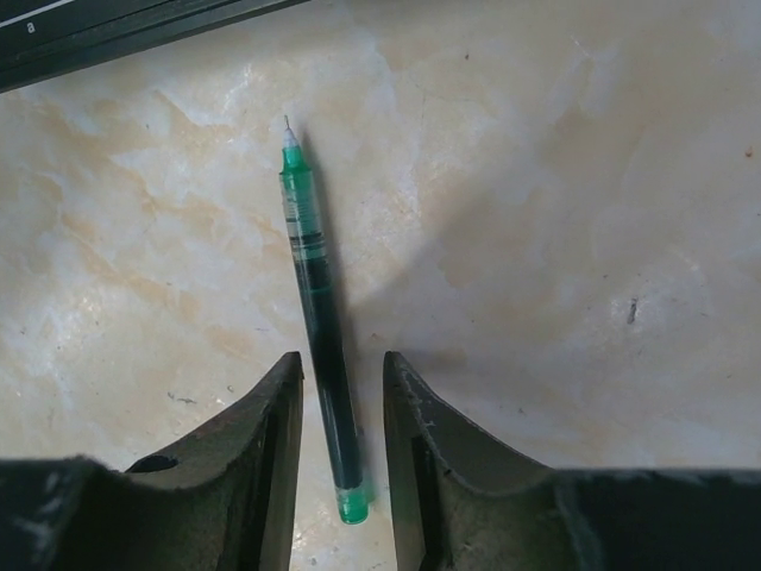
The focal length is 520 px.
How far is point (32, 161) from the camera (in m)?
0.174
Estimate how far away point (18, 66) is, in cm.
13.9
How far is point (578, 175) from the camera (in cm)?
12.2
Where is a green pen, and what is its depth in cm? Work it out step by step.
Pixel: (314, 276)
Edge pixels: (285, 118), (359, 523)
Apparent span = sqrt((359 - 285)^2 + (523 - 118)^2) = 412 px
Real span ≈ 12.6 cm
Distance = focal length * real span / apparent span = 520 * 12.6 / 412 = 15.9 cm
